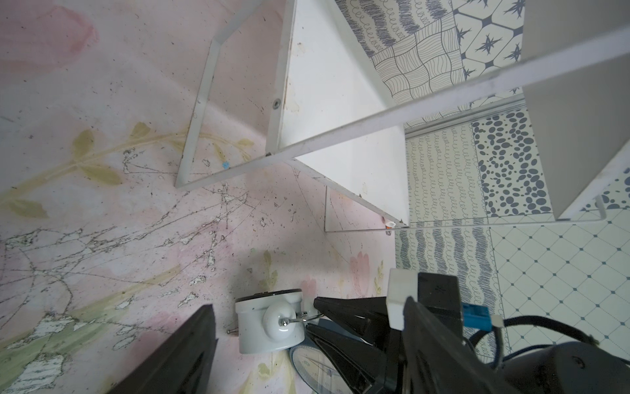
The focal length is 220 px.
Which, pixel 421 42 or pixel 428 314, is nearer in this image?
pixel 428 314

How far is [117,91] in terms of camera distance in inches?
8.41

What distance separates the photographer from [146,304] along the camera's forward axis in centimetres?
21.0

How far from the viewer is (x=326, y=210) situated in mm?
461

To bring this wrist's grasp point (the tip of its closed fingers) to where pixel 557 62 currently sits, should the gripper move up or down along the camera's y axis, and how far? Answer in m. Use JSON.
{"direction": "up", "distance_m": 0.088}

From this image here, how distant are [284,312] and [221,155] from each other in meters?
0.196

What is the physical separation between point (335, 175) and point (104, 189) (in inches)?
8.14

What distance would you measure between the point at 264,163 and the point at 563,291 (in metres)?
0.794

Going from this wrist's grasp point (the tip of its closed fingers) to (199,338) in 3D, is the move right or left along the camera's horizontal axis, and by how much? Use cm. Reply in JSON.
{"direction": "left", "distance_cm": 4.2}

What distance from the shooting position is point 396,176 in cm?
33.3

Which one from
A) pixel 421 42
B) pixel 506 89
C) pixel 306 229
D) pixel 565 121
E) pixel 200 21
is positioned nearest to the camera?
pixel 506 89

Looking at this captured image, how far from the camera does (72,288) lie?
0.175 metres

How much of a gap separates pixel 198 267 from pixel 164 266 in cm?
3.5

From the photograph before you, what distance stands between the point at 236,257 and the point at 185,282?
0.064 m

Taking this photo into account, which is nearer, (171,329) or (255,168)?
(255,168)

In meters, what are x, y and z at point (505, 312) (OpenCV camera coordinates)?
(0.526, 0.304, 0.594)

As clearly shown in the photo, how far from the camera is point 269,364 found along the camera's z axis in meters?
0.306

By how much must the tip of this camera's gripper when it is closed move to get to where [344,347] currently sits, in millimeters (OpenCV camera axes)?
(30, 81, 103)

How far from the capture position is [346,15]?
0.512m

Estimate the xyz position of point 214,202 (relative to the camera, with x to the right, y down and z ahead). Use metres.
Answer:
(-0.120, 0.013, 0.276)

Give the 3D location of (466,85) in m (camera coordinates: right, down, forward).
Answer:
(0.056, -0.036, 0.079)

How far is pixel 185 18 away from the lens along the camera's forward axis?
27.7 centimetres

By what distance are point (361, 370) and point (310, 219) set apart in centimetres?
25.3

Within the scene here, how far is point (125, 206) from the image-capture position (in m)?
0.207

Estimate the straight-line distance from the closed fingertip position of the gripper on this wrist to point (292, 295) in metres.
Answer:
0.164

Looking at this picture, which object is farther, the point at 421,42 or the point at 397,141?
the point at 421,42

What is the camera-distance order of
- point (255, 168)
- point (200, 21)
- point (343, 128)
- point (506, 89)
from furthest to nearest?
point (200, 21) → point (255, 168) → point (343, 128) → point (506, 89)
